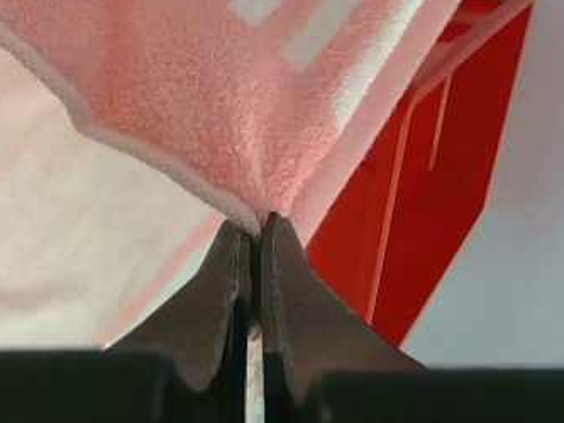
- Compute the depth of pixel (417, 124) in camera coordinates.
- 74.3 cm
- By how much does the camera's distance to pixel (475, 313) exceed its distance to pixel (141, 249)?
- 60.2 cm
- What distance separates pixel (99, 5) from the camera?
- 15.3 cm
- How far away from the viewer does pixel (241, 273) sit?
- 10.9 cm
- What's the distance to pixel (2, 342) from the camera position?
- 27.2 cm
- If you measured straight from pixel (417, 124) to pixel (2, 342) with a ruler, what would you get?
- 56.2 cm
